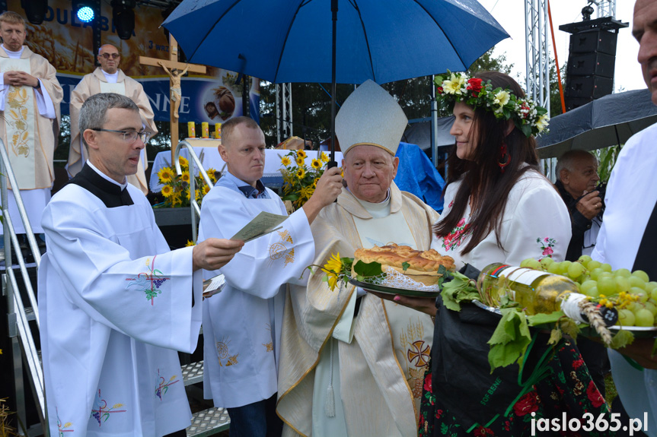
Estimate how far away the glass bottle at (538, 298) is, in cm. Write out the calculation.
Edge pixels: (477, 283), (615, 309)
Physical size ≈ 35.6 cm
Apparent size = sqrt((615 - 477)^2 + (309 - 283)^2) = 140 px
Focal length ≈ 510 px
Distance = focal length * physical size / apparent size = 510 * 35.6 / 140 = 129.7 cm
